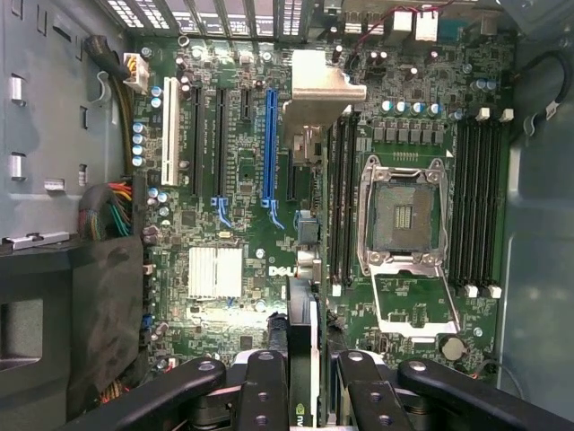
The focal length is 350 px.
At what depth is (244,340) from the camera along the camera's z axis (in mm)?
305

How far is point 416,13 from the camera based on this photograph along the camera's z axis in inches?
10.51

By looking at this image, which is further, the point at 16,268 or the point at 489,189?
the point at 489,189

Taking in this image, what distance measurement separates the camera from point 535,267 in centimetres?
26.9

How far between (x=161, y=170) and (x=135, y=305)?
0.351ft

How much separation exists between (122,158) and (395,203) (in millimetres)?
232

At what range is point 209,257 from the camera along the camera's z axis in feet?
0.974

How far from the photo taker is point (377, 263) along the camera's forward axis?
0.297 m

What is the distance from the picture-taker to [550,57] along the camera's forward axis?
0.259m

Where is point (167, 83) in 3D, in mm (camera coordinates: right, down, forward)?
(-95, -109, 281)

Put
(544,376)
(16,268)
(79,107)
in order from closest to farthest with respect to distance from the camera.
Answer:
(16,268) < (79,107) < (544,376)

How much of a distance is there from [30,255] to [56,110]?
3.57 inches

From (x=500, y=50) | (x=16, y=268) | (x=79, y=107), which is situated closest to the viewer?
(x=16, y=268)

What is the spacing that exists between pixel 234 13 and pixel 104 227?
0.178m

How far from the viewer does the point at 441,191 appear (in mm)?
300

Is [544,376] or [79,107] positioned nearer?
[79,107]

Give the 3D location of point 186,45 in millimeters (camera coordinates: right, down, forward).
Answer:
(-83, -144, 291)

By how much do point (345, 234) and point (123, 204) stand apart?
0.591 feet

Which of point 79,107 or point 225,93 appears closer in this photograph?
point 79,107

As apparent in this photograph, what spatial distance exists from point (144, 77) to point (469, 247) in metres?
0.305

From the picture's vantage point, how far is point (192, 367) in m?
0.097

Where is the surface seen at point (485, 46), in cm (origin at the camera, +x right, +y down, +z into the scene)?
(17.0, -14.8, 29.8)

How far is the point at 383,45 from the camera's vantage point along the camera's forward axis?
29.2cm
